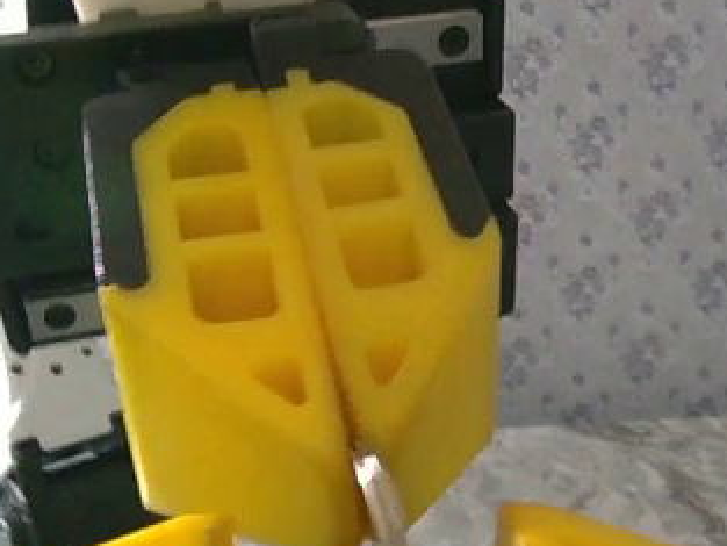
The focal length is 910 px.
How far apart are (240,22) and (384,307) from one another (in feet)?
0.211

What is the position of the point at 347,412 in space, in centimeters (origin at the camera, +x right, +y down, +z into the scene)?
(-0.2, 1.5, 10.2)

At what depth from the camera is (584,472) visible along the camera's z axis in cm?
69.4

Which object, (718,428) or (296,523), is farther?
(718,428)

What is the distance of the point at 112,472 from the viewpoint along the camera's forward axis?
0.445m

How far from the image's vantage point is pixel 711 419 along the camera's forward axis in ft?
2.509

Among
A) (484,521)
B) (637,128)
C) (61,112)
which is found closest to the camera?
(61,112)

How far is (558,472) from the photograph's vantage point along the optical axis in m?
0.695

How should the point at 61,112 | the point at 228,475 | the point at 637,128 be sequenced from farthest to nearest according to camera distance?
the point at 637,128
the point at 61,112
the point at 228,475

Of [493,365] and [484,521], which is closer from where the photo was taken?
[493,365]

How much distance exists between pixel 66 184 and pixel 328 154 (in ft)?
0.179

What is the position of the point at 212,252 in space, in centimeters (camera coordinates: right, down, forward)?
(-1.9, -0.3, 11.2)

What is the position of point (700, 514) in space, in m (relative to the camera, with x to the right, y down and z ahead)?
(0.233, 0.167, 0.641)

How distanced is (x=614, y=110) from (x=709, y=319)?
212 millimetres

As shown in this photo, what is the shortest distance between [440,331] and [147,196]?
42 mm

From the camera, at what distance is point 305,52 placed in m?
0.140

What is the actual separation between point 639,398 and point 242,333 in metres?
0.777

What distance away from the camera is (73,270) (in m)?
0.168

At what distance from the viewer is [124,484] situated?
0.447 m

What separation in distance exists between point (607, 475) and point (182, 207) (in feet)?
2.064

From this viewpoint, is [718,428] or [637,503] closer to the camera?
[637,503]

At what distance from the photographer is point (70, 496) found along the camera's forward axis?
1.411 feet

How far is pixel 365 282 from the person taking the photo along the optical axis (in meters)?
0.118
